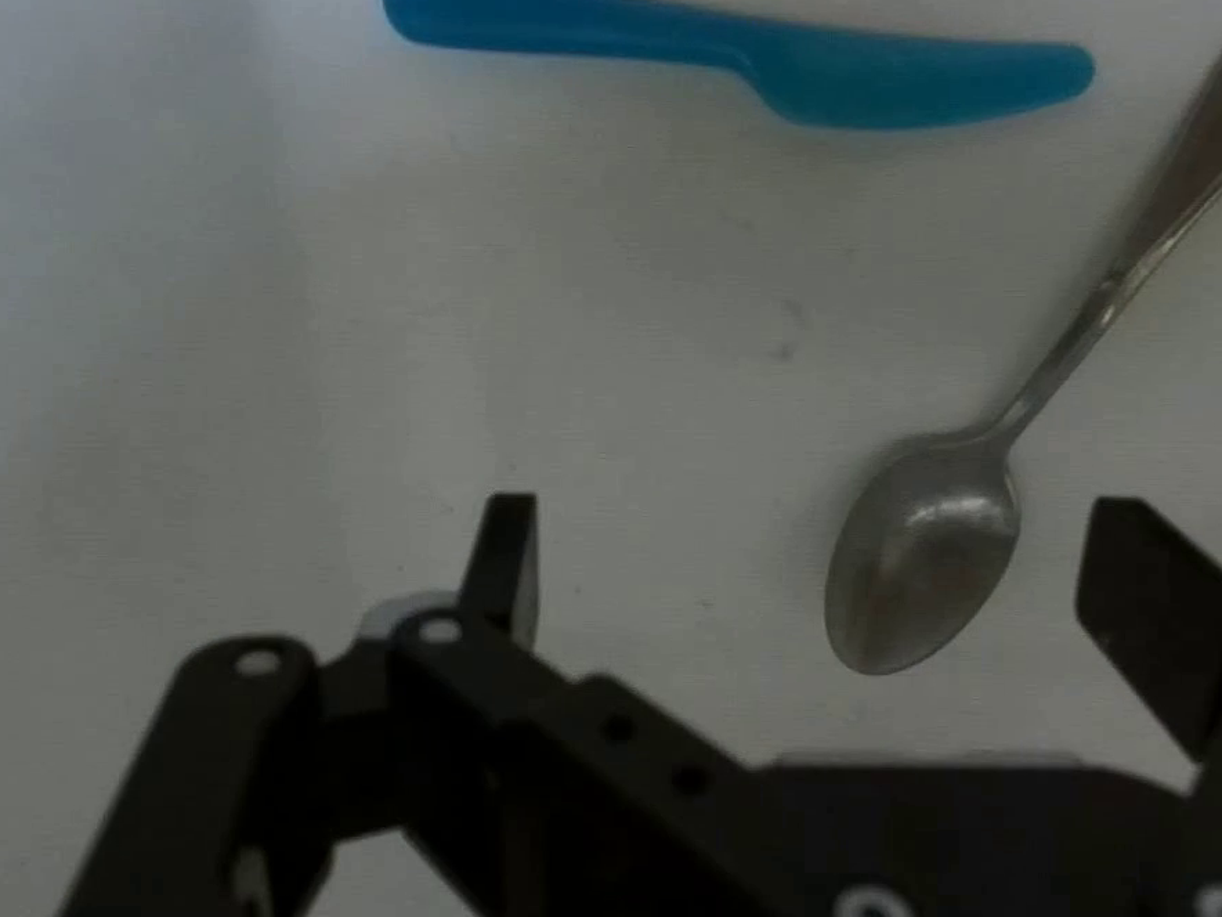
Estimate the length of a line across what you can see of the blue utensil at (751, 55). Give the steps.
Physical size ≈ 16.6 cm
Edge pixels: (383, 0), (1057, 102)
Size in the image = √((1057 - 383)² + (102 - 0)²) = 682 px
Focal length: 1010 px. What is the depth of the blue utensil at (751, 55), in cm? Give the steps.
Depth = focal length × physical size / size in the image = 1010 × 16.6 / 682 = 24.6 cm
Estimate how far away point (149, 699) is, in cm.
34.4
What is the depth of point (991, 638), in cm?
27.8
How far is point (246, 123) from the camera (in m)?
0.278
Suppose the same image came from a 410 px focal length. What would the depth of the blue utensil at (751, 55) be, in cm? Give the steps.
Depth = focal length × physical size / size in the image = 410 × 16.6 / 682 = 10.0 cm
